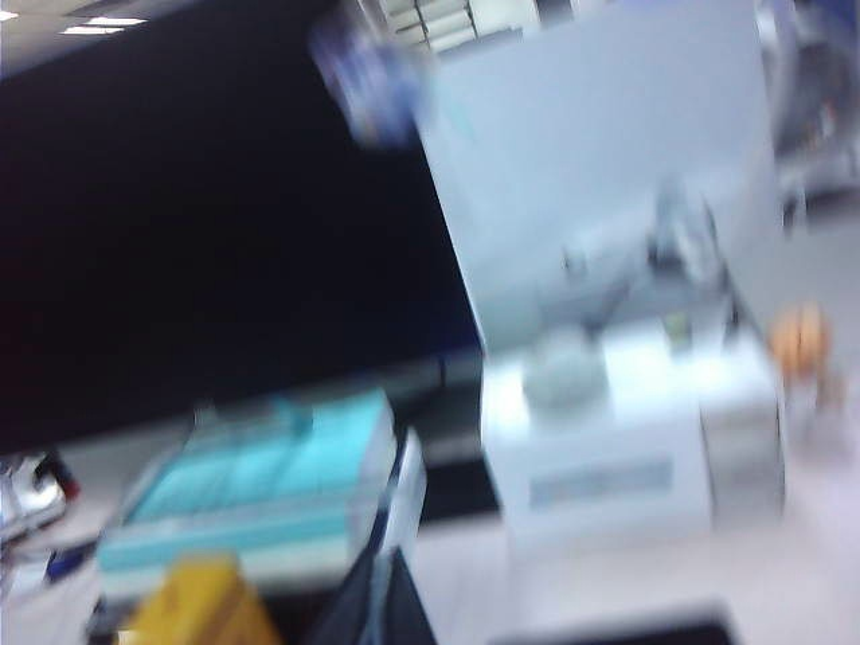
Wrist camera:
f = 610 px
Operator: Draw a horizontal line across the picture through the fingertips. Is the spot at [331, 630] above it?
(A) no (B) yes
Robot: A
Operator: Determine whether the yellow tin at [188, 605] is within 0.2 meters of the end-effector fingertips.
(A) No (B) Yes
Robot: A
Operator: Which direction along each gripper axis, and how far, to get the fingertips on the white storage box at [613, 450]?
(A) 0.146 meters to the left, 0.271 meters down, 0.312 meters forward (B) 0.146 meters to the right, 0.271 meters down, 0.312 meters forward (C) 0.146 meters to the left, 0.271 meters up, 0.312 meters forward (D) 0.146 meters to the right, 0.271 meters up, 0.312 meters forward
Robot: B
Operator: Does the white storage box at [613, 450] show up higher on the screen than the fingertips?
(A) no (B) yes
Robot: B
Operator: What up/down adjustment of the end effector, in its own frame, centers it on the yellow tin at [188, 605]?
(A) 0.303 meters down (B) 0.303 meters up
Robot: A
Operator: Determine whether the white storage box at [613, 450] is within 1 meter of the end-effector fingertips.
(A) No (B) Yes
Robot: B
